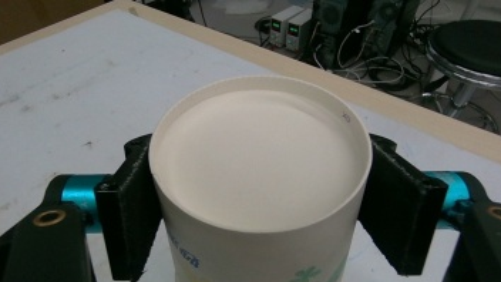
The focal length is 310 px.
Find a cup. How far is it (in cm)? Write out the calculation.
Location: (259, 155)
Edges: (162, 208), (357, 208)
Span in the image = 357 - 162 = 195 px
Physical span ≈ 5.1 cm
Distance = focal length × physical span / span in the image = 310 × 5.1 / 195 = 8.1 cm
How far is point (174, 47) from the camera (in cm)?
49.1
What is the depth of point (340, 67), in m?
1.58
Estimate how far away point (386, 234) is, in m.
0.09
